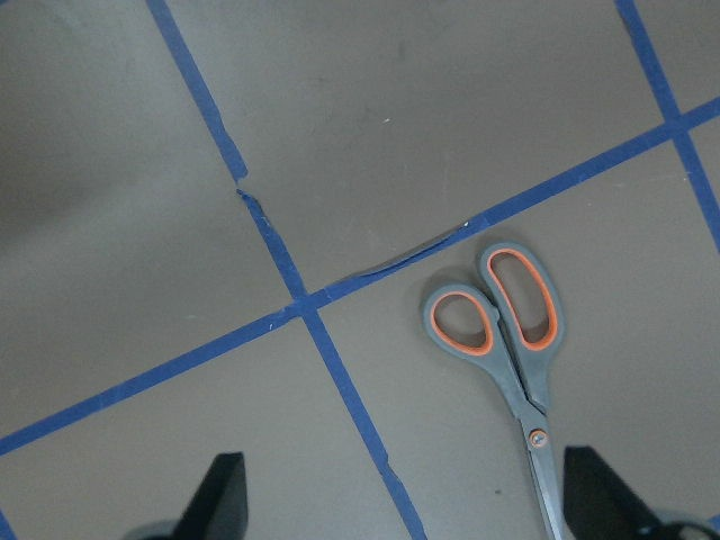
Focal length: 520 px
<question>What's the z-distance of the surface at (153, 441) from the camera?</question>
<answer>32.4 cm.</answer>
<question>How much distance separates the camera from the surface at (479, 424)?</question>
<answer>32.1 cm.</answer>
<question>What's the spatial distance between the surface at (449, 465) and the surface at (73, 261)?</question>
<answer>26.0 cm.</answer>
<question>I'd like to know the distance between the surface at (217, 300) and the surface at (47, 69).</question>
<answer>16.6 cm.</answer>
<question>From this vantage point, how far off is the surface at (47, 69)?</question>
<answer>30.1 cm.</answer>
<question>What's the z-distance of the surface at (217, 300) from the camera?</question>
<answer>31.4 cm.</answer>
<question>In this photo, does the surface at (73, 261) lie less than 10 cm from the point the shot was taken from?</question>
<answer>Nope.</answer>
